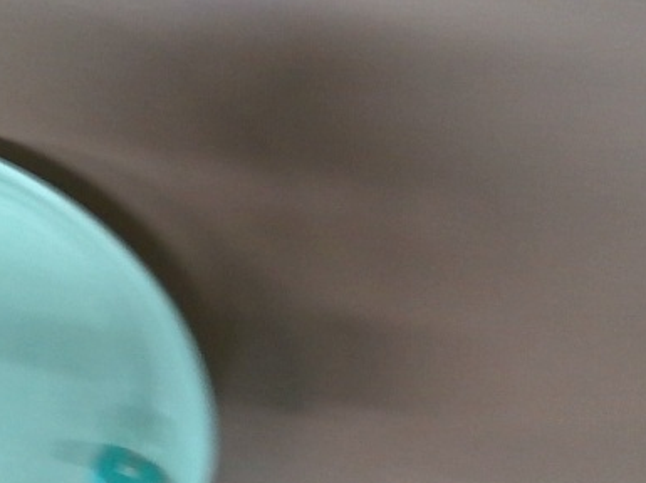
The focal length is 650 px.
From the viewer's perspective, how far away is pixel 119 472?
0.226 m

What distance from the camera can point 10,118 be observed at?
0.188 m

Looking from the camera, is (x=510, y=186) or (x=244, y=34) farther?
(x=510, y=186)

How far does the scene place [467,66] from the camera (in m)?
0.190

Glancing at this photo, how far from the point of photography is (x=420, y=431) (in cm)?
24.0

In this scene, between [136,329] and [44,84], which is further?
[136,329]

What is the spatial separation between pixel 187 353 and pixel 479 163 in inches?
4.12

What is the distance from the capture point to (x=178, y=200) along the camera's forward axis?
20.1 cm

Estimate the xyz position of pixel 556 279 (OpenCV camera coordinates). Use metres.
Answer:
(0.075, 0.013, 0.218)

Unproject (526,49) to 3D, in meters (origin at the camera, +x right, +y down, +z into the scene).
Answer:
(0.055, -0.052, 0.190)

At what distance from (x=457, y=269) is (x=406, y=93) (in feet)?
0.193

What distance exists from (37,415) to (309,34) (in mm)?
161

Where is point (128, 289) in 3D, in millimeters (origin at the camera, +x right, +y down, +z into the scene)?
(-62, 15, 201)

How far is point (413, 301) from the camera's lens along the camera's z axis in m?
0.219

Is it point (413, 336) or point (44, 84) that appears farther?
point (413, 336)

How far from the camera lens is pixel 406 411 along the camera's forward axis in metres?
0.236

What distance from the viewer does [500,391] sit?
23.4 centimetres

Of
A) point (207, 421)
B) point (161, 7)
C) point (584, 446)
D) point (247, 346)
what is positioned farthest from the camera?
point (584, 446)

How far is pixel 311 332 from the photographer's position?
0.727 ft

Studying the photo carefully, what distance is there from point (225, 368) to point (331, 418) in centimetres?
4.4

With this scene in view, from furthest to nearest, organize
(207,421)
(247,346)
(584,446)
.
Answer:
(584,446) > (247,346) > (207,421)

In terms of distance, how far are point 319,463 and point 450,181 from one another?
118 millimetres

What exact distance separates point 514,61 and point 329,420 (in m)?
0.134
